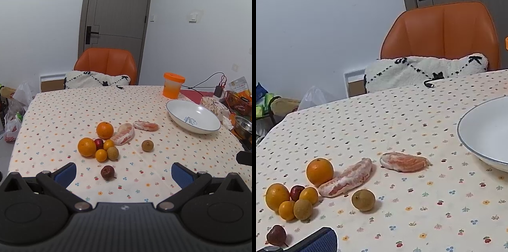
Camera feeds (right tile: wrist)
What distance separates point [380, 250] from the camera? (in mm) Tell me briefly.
The estimated depth of point [380, 250] from the camera is 285mm.
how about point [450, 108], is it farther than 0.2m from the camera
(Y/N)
Y
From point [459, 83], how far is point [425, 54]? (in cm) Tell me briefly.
The distance from point [459, 83] to point [425, 54] is 51.9cm.
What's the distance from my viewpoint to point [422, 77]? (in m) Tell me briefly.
In camera coordinates, point [422, 77] has a depth of 1.039m.
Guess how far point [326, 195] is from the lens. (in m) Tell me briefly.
The z-distance from the camera to point [326, 195] is 0.389m.
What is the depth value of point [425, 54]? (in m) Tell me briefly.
In this image, the depth of point [425, 54] is roughly 1.146m.
